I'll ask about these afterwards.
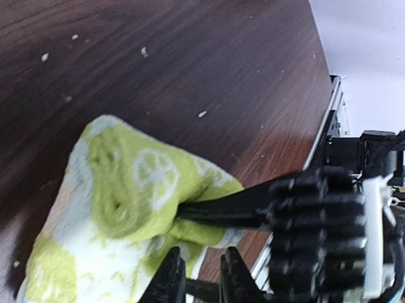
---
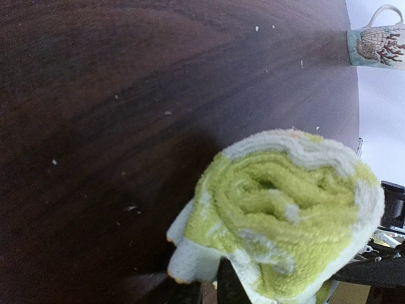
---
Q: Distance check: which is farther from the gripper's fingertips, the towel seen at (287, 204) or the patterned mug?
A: the patterned mug
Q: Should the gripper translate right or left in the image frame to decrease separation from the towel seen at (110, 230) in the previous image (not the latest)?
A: left
